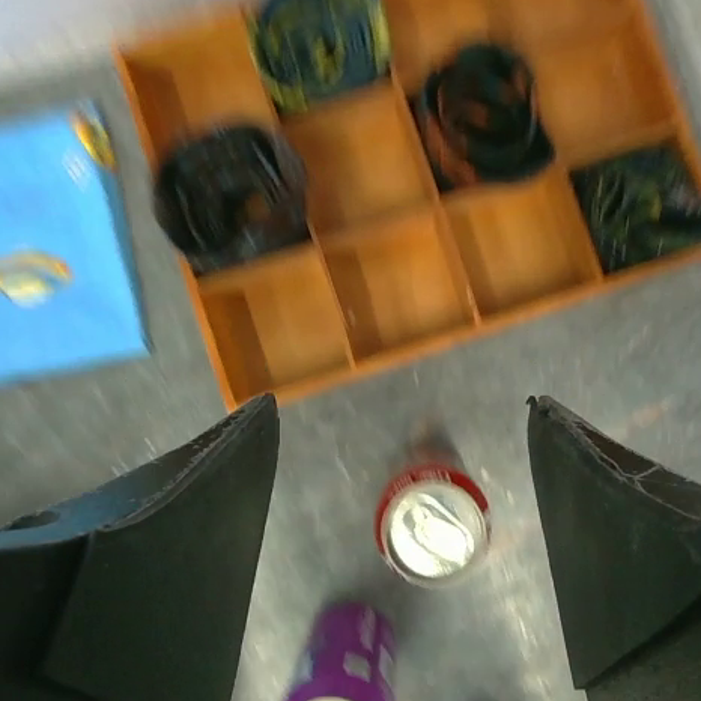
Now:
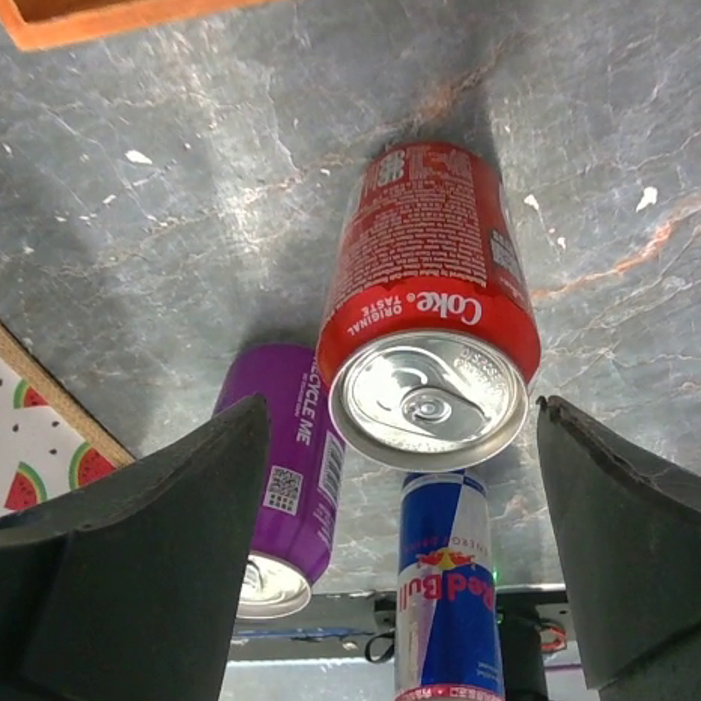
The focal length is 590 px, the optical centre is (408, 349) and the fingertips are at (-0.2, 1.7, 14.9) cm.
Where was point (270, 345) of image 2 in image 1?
[337, 605]
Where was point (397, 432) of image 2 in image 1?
[422, 561]
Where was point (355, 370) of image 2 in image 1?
[396, 518]
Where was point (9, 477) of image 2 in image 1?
out of view
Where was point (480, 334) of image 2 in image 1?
[459, 484]
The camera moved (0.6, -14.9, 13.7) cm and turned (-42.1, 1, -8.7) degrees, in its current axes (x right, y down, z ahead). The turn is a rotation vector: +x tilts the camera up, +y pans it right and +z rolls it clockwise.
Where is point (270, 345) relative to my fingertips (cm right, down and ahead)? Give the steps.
Same point in image 1: (337, 605)
Lens distortion: small
Corrected for the turn = (337, 605) rotated by (42.1, -1, 8.7) degrees = (325, 137)
Disparity in y = 137 - 345 = -208 px
Pixels from centre = 137 - 349 = -212 px
Depth = (focal length * move down - pixels from centre * move ahead) / disparity = (590 * (-14.9) - (-212) * 13.7) / (-208) = (-8791 - (-2904.4)) / (-208) = -5886.6 / (-208) = 28.3 cm
Right of the camera = (x - centre x) * depth / focal length = (270 - 408) * 28.3 / 590 = -6.6 cm
Down from the camera = (y - centre y) * depth / focal length = (345 - 349) * 28.3 / 590 = -0.2 cm
Offset = (right, down, depth) - fingertips = (-6.6, -0.2, 28.3) - (-0.2, 1.7, 14.9) = (-6.4, -1.9, 13.4) cm
Between the fingers? no
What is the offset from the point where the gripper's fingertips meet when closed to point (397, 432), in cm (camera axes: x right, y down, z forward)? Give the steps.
Same point in image 1: (422, 561)
Lens distortion: small
Corrected for the turn = (422, 561) rotated by (42.1, -1, 8.7) degrees = (413, 107)
Disparity in y = 107 - 432 = -325 px
Pixels from centre = 107 - 349 = -242 px
Depth = (focal length * move down - pixels from centre * move ahead) / disparity = (590 * (-14.9) - (-242) * 13.7) / (-325) = (-8791 - (-3315.4)) / (-325) = -5475.6 / (-325) = 16.8 cm
Right of the camera = (x - centre x) * depth / focal length = (397 - 408) * 16.8 / 590 = -0.3 cm
Down from the camera = (y - centre y) * depth / focal length = (432 - 349) * 16.8 / 590 = 2.4 cm
Offset = (right, down, depth) - fingertips = (-0.3, 2.4, 16.8) - (-0.2, 1.7, 14.9) = (-0.1, 0.7, 1.9) cm
Between the fingers? no
